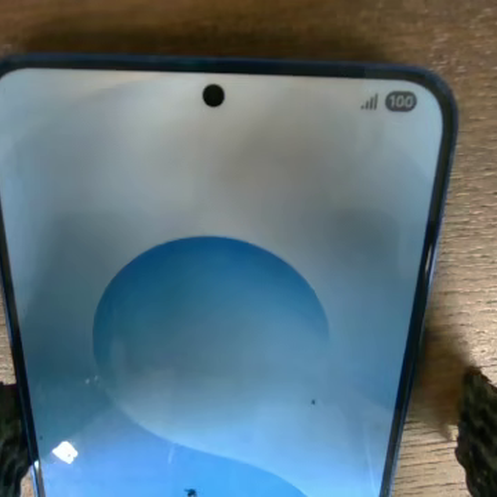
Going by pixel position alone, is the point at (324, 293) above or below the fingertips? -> Above.
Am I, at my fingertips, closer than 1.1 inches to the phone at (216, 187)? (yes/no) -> No.
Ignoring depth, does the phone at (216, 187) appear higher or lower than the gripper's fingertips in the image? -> Higher.
